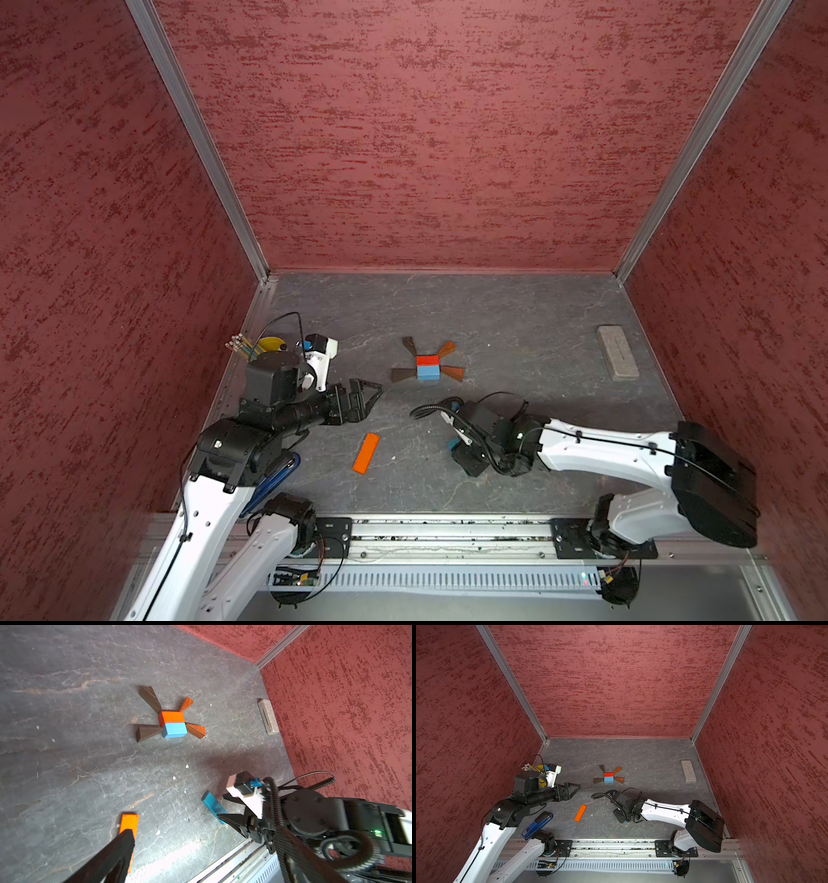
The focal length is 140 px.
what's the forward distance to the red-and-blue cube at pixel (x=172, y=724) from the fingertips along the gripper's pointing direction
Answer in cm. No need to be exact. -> about 30 centimetres
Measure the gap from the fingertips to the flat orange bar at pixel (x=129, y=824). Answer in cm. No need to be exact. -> about 24 centimetres
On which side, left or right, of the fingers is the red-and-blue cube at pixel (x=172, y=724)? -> left
